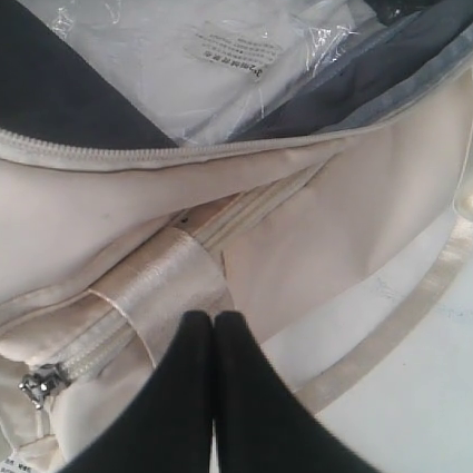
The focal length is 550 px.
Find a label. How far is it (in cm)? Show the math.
Position in the image: (230, 49)
Opposite edges: (195, 34), (272, 63)
Size in pixels = √((272 − 195)² + (63 − 34)²) = 82 px
Actual size ≈ 5.4 cm
Distance from the camera = focal length × actual size ÷ size in pixels = 550 × 5.4 ÷ 82 = 36.2 cm
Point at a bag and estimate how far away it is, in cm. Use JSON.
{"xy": [40, 235], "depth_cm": 14.7}
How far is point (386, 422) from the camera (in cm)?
31.3
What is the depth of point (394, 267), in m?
0.358
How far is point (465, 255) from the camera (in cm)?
36.6
